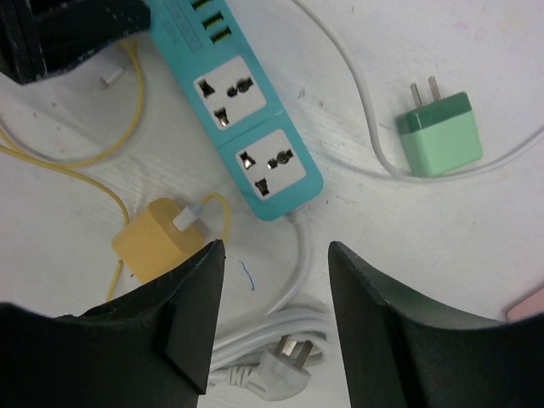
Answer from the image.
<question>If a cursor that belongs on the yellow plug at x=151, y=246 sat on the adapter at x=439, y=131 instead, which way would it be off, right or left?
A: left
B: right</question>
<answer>B</answer>
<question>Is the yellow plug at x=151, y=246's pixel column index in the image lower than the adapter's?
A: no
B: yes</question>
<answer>B</answer>
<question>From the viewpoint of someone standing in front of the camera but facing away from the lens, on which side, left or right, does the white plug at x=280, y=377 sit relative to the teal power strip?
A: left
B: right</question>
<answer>B</answer>
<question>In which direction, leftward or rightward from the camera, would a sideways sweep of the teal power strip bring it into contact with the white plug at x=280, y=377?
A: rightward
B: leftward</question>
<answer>A</answer>
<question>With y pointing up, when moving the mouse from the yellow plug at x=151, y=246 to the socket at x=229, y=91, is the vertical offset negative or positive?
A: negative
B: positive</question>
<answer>B</answer>
